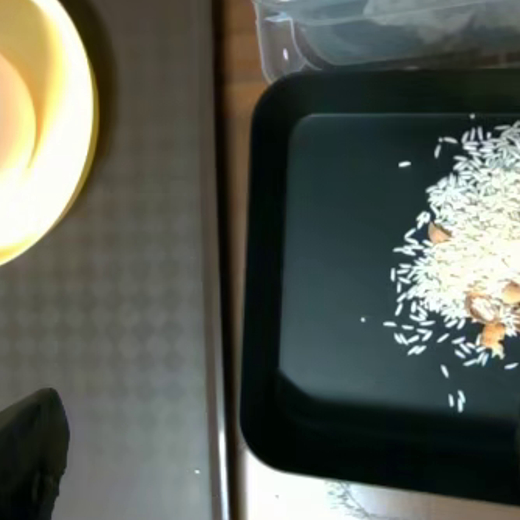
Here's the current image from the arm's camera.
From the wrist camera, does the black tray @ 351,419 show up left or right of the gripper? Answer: right
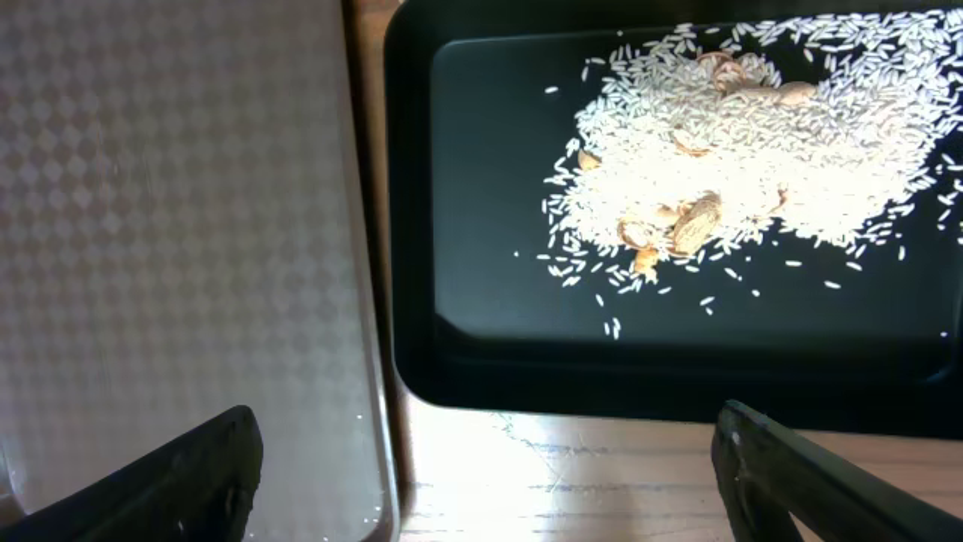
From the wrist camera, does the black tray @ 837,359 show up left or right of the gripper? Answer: right
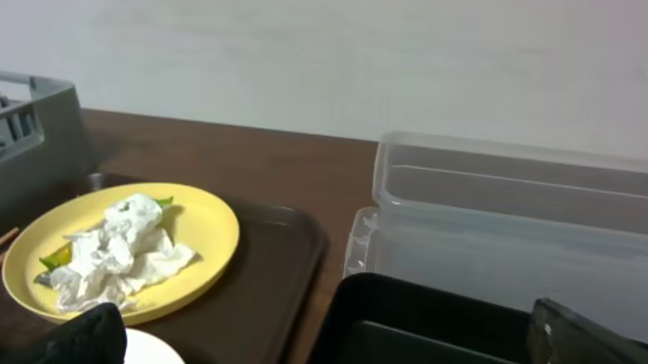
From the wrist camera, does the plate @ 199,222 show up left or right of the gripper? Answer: left
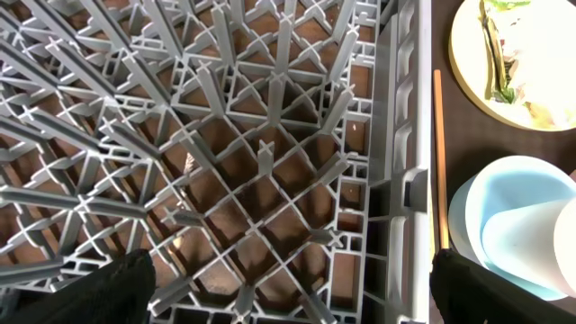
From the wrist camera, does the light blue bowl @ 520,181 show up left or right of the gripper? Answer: right
